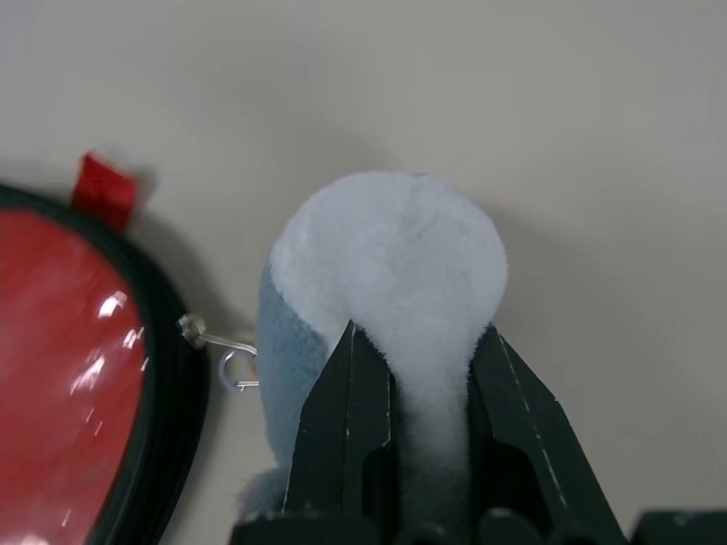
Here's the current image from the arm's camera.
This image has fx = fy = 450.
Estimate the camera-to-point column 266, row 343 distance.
About 10.9 centimeters
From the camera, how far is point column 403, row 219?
About 8.2 centimeters
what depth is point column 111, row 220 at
About 18.2 centimeters
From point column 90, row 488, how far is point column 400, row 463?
About 13.2 centimeters
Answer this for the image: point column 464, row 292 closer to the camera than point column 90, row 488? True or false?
True
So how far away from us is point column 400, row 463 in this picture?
About 6.6 centimeters
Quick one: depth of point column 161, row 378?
About 14.5 centimeters
